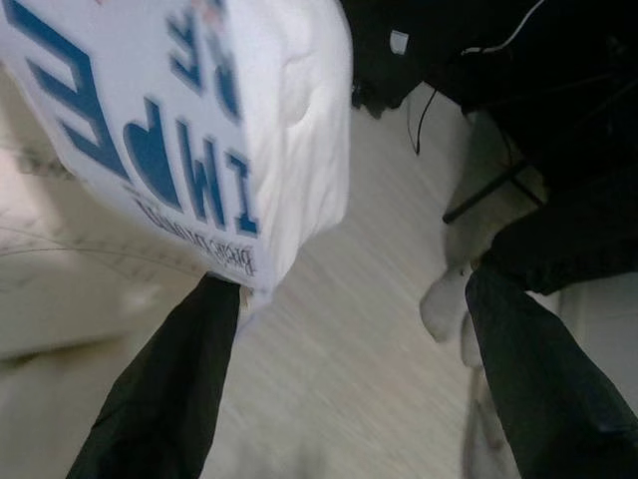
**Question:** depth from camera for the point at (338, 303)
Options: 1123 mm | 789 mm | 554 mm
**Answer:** 789 mm

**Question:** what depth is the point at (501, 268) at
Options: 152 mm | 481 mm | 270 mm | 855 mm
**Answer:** 855 mm

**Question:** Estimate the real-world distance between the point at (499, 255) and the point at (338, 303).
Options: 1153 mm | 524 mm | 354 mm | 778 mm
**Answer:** 354 mm

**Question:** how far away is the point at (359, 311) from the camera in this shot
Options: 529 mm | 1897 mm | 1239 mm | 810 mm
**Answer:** 810 mm

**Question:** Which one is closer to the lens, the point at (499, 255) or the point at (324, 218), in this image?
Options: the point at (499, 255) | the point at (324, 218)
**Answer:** the point at (324, 218)

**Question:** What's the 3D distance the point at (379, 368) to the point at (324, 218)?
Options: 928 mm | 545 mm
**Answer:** 545 mm

